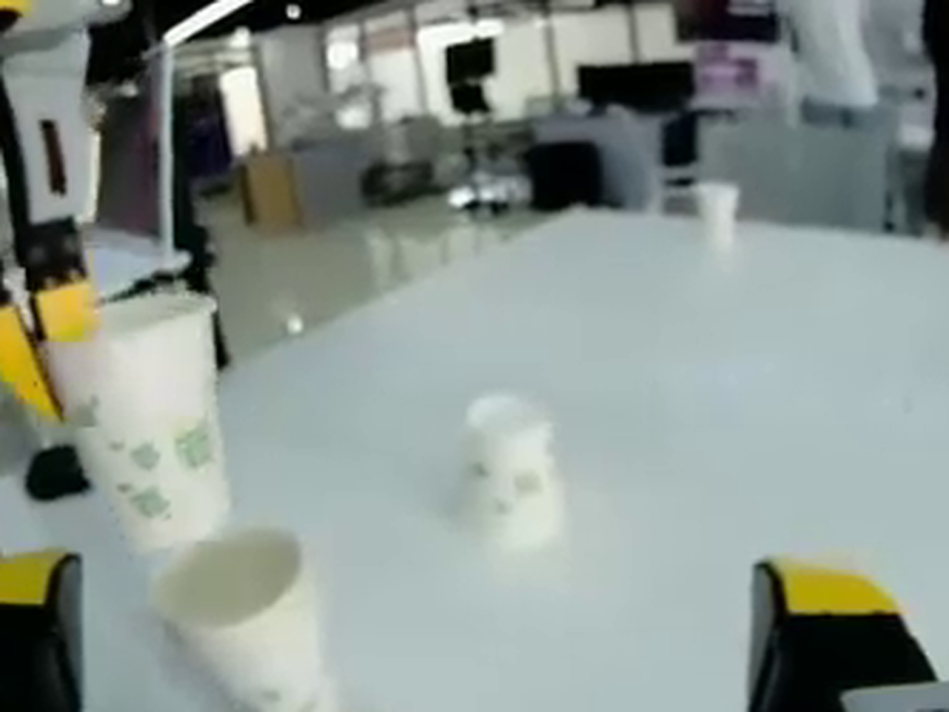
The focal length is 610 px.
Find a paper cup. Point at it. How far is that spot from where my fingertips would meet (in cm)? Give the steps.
Where the fingertips would meet: at (458, 545), depth ≈ 12.8 cm
Paper cup: at (514, 488), depth ≈ 36.1 cm
Forward = object depth − fingertip depth = 36.1 − 12.8 = 23.3 cm
Right of the fingertips ≈ 5.5 cm
Down from the fingertips ≈ 6.3 cm
Total distance = √(forward² + right² + down²) = √(23.3² + 5.5² + 6.3²) = 24.8 cm
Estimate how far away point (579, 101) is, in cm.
488.5
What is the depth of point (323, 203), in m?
5.18
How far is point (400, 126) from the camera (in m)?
5.25
